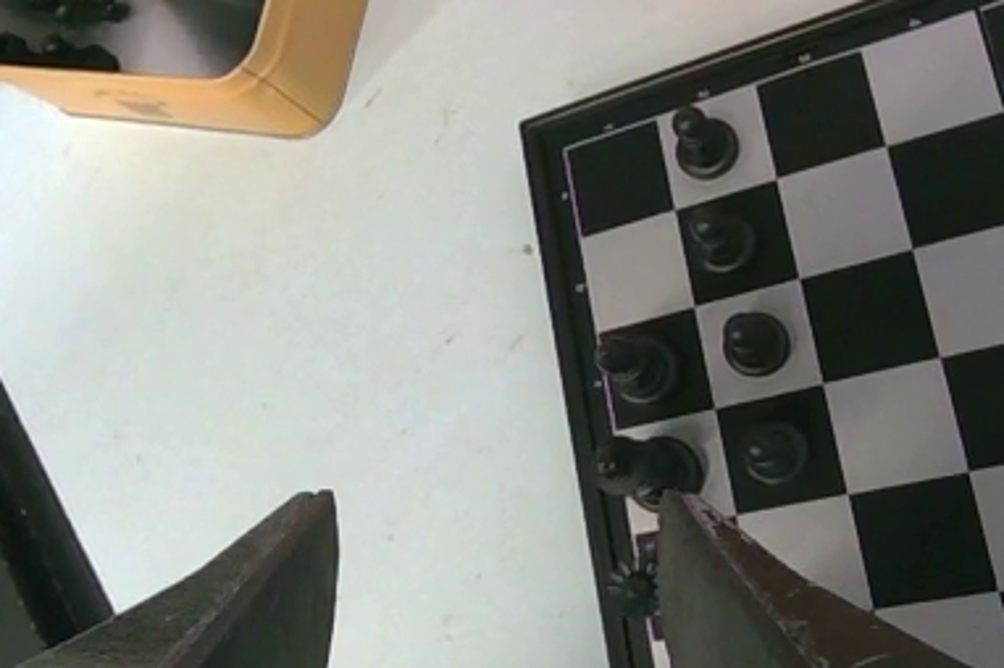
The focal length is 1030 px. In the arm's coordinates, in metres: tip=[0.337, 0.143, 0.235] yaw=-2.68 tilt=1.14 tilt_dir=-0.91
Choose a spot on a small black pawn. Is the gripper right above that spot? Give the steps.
Small black pawn: at (774, 445)
Where the gripper would land: (751, 570)
Gap right in the picture: about 0.013 m
Gap up in the picture: about 0.037 m
Picture right, in the arm's axes = (cos(yaw), sin(yaw)) = (cos(-2.68), sin(-2.68)) = (-0.895, -0.445)
Picture up, in the arm's axes = (-sin(yaw), cos(yaw)) = (0.445, -0.895)
Move = gap right * picture right + gap up * picture up = 0.013 * (-0.895, -0.445) + 0.037 * (0.445, -0.895) = (0.005, -0.039) m
Goal = tip + move = (0.337, 0.143) + (0.005, -0.039) = (0.342, 0.104) m
Distance to move = sqrt(0.005^2 + (-0.039)^2) = 0.039 m
Lined up (within 0.02 m)? 0.039 >= 0.02, so no
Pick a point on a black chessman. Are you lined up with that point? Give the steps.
Black chessman: at (639, 366)
Where the gripper would land: (751, 570)
Gap right in the picture: about -0.024 m
Gap up in the picture: about 0.062 m
Picture right, in the arm's axes = (cos(yaw), sin(yaw)) = (cos(-2.68), sin(-2.68)) = (-0.895, -0.445)
Picture up, in the arm's axes = (-sin(yaw), cos(yaw)) = (0.445, -0.895)
Move = gap right * picture right + gap up * picture up = -0.024 * (-0.895, -0.445) + 0.062 * (0.445, -0.895) = (0.049, -0.045) m
Goal = tip + move = (0.337, 0.143) + (0.049, -0.045) = (0.386, 0.098) m
Distance to move = sqrt(0.049^2 + (-0.045)^2) = 0.067 m
Lined up (within 0.02 m)? 0.067 >= 0.02, so no
